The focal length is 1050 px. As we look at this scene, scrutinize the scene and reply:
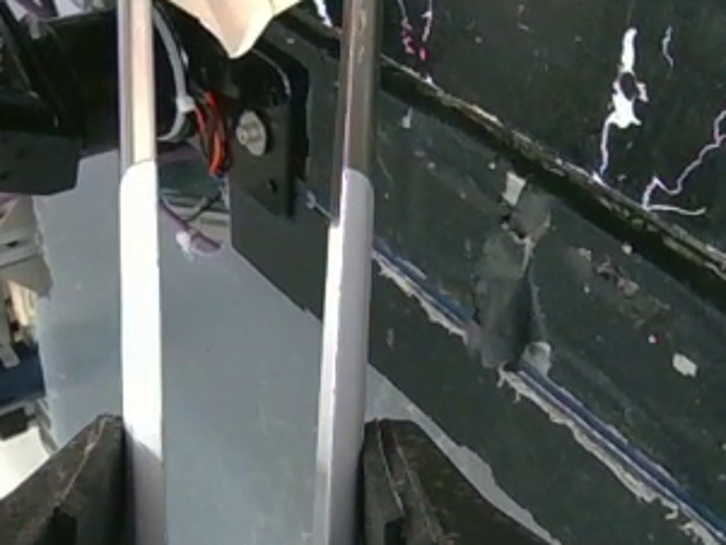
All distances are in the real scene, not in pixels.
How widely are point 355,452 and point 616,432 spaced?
8.19 inches

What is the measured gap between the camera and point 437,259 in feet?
1.236

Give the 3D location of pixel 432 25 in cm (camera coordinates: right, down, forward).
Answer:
(2.1, -7.8, 33.5)

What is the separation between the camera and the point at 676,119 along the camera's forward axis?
0.880ft

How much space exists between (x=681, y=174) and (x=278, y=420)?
0.302 meters

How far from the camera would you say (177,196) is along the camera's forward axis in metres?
0.545

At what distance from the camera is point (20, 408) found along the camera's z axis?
1.022 meters

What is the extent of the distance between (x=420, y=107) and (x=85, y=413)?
57.4 centimetres

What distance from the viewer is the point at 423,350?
395mm

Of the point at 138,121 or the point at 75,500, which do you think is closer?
the point at 75,500

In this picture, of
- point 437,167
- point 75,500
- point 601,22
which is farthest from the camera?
point 437,167

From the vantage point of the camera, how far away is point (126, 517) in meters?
0.125

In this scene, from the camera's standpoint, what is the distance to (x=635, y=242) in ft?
0.984

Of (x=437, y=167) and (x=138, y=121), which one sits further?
(x=437, y=167)

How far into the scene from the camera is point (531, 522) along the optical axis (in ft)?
1.220

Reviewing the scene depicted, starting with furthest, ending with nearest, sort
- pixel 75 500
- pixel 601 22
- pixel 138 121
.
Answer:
pixel 601 22, pixel 138 121, pixel 75 500

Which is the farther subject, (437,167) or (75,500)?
(437,167)

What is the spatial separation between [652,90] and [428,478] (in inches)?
7.26

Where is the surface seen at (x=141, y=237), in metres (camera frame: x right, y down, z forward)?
(-0.030, -0.005, 0.139)

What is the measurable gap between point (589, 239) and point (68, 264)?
0.519 meters

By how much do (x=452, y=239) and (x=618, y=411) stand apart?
0.084m

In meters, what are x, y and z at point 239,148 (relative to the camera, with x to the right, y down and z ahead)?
(-0.055, -0.054, 0.463)

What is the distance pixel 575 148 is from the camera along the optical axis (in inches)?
11.82
